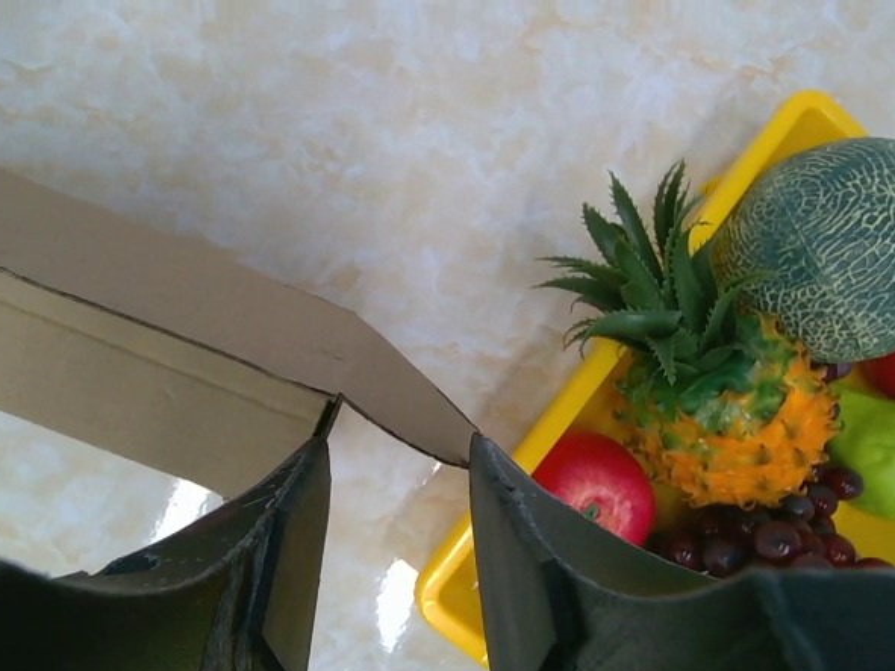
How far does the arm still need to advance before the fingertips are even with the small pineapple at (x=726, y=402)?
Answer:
8.4 cm
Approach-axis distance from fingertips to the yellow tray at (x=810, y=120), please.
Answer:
24.8 cm
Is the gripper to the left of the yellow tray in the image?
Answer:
Yes
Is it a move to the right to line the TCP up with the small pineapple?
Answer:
Yes
